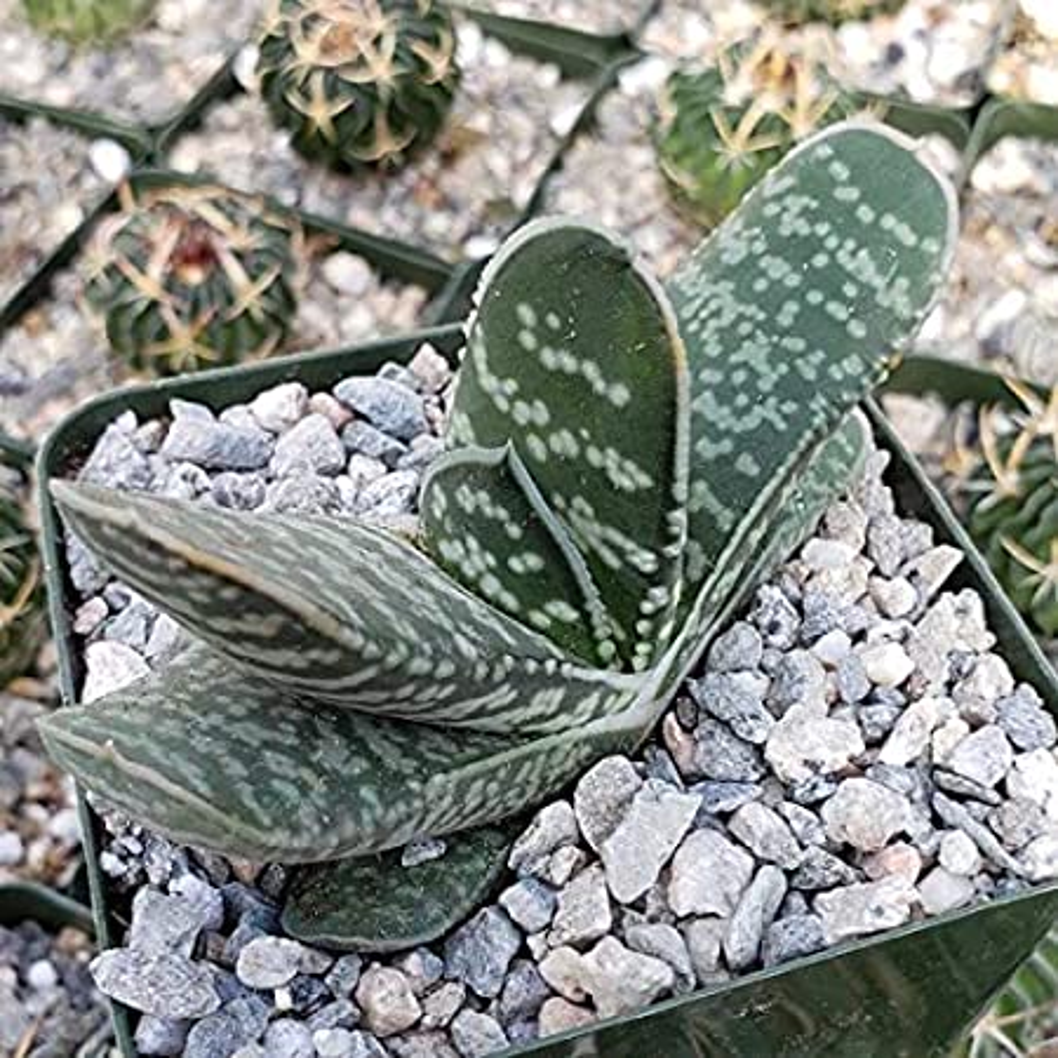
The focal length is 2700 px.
the spotted leaf at (339, 614) range from camera: 8.6 in.
depth of the succulent plant at (516, 541): 9.8 in.
the striped leaf at (299, 767) camera distance: 9.3 in.
measured distance the striped leaf at (299, 767) to the small stone at (156, 983): 1.2 in.
distance camera to the surface at (546, 567): 9.8 in.
lens-to-small stone at (156, 983) distance: 10.0 in.
the surface at (104, 720) distance from viewpoint: 9.0 in.
camera-to-surface at (356, 635) distance: 8.7 in.
